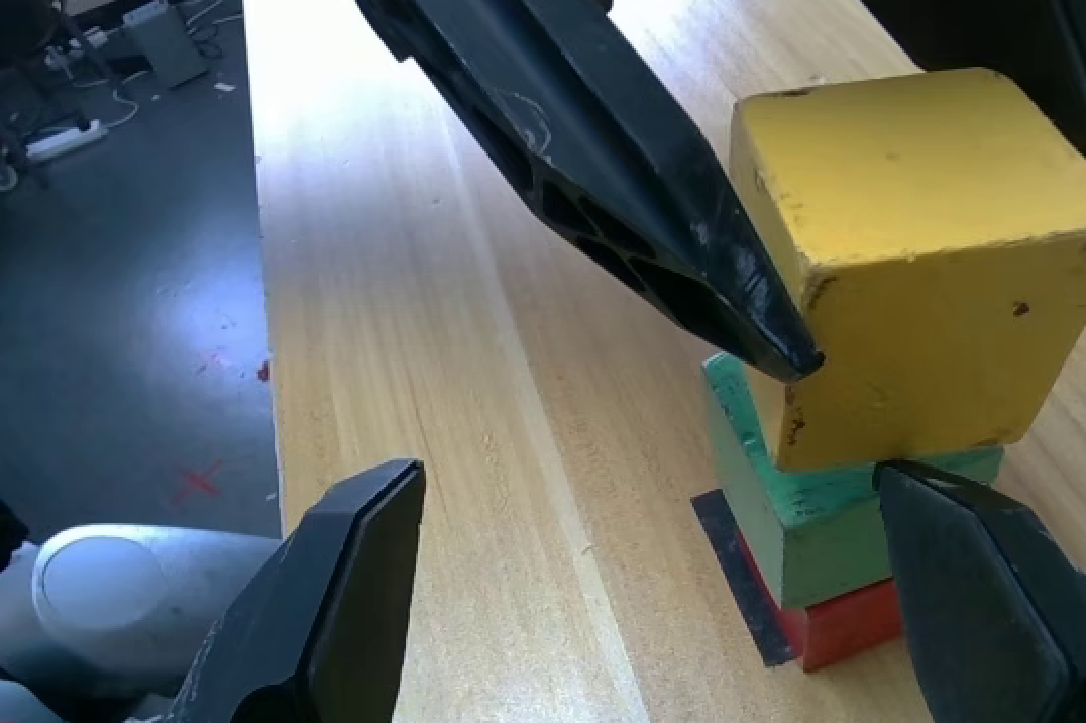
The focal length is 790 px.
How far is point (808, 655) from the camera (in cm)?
18.9
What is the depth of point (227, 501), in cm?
135.5
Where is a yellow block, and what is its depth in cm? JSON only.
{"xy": [943, 237], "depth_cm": 9.2}
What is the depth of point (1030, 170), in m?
0.10
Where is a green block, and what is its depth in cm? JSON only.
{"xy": [808, 524], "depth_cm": 13.5}
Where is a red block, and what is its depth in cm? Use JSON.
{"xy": [840, 629], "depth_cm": 18.1}
